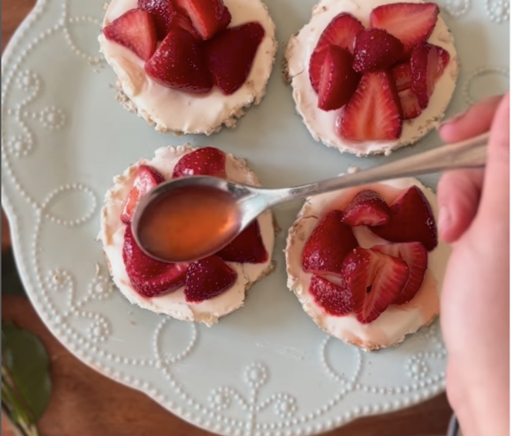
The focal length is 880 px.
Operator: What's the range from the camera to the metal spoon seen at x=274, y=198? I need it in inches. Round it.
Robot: 14 in
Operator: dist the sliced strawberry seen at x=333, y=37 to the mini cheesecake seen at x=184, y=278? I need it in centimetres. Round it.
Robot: 12 cm
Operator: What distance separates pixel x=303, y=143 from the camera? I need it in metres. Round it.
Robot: 0.40 m
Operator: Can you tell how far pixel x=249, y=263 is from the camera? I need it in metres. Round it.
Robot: 0.39 m
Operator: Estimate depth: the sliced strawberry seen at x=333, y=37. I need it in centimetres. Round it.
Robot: 39 cm
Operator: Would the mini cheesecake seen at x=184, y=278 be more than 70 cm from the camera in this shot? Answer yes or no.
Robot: no
